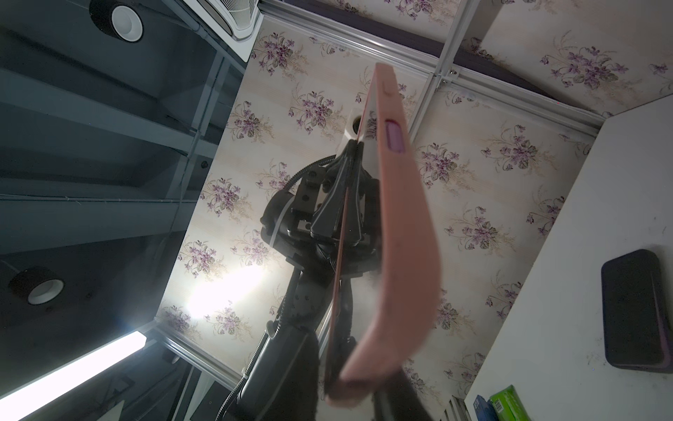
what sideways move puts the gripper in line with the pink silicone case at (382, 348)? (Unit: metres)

0.01 m to the right, approximately.

